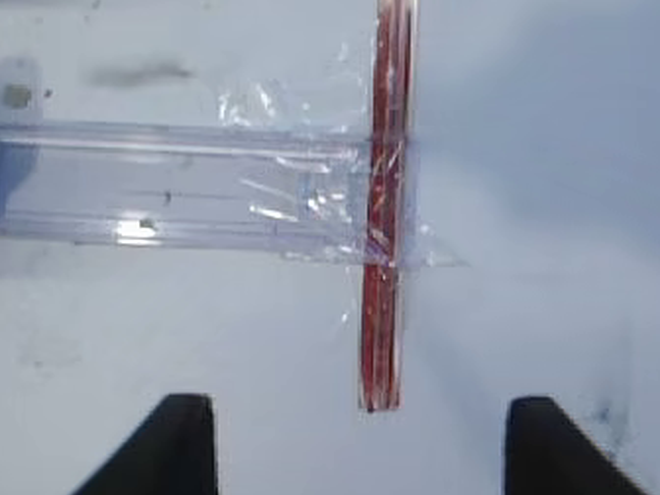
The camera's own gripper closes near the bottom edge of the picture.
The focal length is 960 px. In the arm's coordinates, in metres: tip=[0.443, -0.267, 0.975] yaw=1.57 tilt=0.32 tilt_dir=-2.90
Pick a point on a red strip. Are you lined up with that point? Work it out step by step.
Red strip: pixel (389, 138)
Going straight down, the gripper lands at: (401, 280)
Error right in the image ≈ -0.004 m
Error up in the image ≈ 0.042 m
Image right, in the arm's axes = (cos(yaw), sin(yaw)) = (cos(1.57), sin(1.57)) = (0.001, 1.000)
Image up, in the arm's axes = (-sin(yaw), cos(yaw)) = (-1.000, 0.001)
Move = error right × image right + error up × image up = -0.004 × (0.001, 1.000) + 0.042 × (-1.000, 0.001) = (-0.042, -0.004) m
Target = tip + move = (0.443, -0.267) + (-0.042, -0.004) = (0.401, -0.271) m
Length of the move = √((-0.042)² + (-0.004)²) = 0.042 m
Lined up (within 0.02 m)? 0.042 ≥ 0.02, so no
